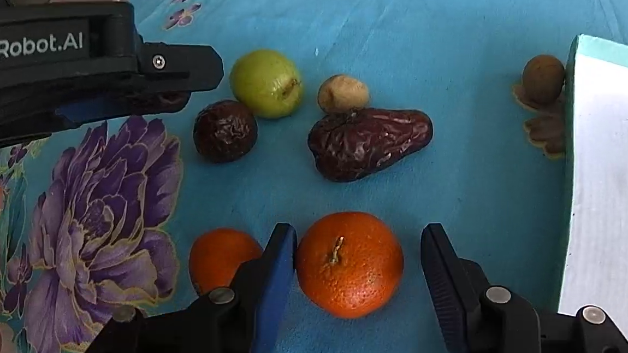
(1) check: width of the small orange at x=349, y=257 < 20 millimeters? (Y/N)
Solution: N
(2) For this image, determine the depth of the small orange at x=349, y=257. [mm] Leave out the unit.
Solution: 103
